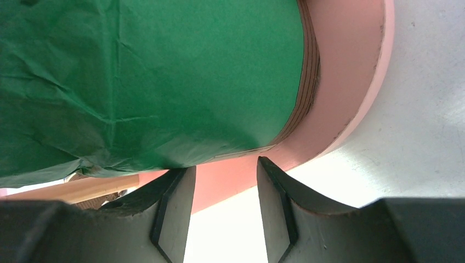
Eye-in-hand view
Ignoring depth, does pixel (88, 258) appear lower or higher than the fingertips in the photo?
Lower.
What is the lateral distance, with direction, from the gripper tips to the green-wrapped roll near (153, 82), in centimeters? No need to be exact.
2 cm left.
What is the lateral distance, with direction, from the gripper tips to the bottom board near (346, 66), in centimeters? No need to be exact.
6 cm right.
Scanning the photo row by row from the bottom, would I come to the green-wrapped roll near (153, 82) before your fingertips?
No.
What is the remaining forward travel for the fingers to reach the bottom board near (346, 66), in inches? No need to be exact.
1 in.
